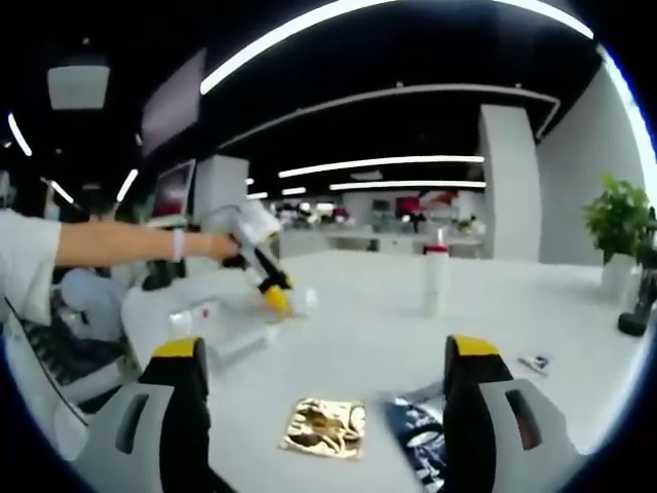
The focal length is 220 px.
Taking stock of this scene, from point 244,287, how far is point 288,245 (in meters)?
2.78

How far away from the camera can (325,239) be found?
3094 mm

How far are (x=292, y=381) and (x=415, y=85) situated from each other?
2979mm

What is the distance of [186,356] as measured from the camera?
0.228ft

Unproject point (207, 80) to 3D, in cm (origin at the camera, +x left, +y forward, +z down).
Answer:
(130.3, 161.6, -181.3)

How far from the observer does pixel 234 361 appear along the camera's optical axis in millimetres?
219

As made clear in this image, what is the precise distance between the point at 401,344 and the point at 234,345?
0.722ft

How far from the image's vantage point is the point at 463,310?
0.37 m

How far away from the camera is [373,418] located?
13.7 centimetres

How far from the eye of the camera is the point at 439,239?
0.35m

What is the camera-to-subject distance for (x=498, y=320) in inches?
11.66

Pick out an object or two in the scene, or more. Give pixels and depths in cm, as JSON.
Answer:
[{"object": "gold packet", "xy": [327, 427], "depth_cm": 12.8}]

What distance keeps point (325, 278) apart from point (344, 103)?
9.338ft

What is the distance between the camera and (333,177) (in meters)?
4.87

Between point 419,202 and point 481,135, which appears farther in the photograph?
point 419,202

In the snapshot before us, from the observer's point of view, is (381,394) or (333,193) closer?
(381,394)

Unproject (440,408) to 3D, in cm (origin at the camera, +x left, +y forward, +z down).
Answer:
(-10.0, 13.1, 14.3)

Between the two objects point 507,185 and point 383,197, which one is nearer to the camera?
point 507,185
